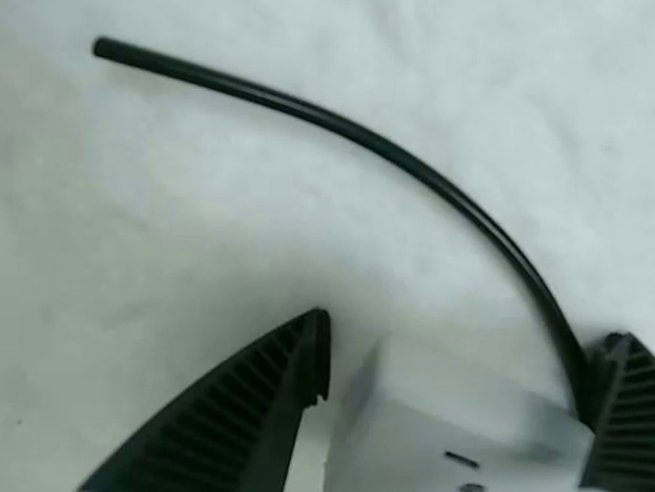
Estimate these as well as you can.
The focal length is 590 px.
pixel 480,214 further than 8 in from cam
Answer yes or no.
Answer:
no
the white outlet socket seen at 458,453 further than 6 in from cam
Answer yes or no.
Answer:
no
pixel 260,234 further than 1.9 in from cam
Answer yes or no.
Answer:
yes
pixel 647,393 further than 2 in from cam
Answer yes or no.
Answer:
yes
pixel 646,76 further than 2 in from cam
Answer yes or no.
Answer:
yes
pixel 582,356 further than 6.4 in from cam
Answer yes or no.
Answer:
no
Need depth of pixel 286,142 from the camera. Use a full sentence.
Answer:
The camera is separated from pixel 286,142 by 4.4 in.
